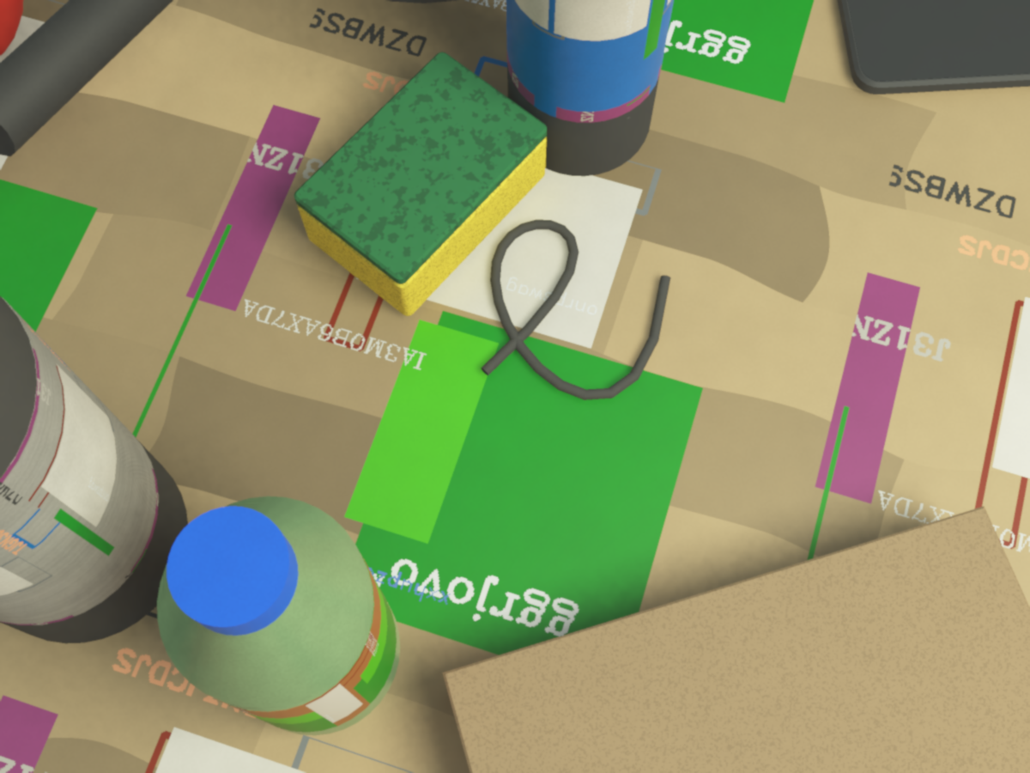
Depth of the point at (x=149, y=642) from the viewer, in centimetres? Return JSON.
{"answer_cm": 43}
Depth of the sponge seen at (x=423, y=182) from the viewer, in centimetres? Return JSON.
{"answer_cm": 46}
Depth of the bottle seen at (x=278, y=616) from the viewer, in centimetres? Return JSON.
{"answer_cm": 31}
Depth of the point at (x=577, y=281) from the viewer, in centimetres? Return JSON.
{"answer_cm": 48}
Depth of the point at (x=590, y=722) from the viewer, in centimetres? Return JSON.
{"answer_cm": 39}
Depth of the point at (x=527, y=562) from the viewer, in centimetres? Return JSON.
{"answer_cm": 44}
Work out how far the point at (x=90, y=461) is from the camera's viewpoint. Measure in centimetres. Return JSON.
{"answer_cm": 34}
